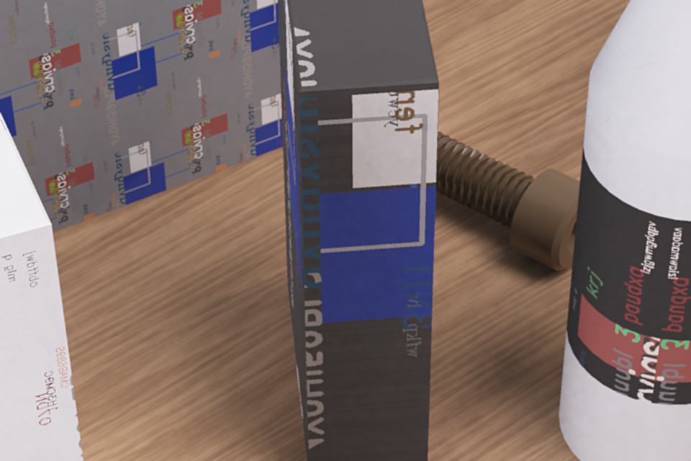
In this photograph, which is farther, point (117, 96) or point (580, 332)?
point (117, 96)

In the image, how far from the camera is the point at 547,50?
33.04 inches

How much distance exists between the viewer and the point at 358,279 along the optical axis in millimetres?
622

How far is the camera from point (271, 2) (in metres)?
0.75

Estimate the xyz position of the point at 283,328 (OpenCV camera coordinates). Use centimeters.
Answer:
(-2.1, 3.3, 73.1)

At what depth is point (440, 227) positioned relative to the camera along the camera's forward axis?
767mm

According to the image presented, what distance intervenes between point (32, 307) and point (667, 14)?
0.634 feet

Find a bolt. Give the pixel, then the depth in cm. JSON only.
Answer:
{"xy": [513, 200], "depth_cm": 74.5}

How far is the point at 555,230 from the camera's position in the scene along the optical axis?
73.0cm

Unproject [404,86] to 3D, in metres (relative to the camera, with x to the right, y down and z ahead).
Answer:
(0.016, -0.038, 0.575)

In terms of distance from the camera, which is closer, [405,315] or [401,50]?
[401,50]

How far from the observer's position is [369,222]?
23.91 inches

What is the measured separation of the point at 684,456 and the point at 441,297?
0.11m

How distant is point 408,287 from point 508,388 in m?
0.10

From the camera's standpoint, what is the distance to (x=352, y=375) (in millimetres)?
649

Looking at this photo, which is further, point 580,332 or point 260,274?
point 260,274

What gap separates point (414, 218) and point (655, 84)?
77 millimetres

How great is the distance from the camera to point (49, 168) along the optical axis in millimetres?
745
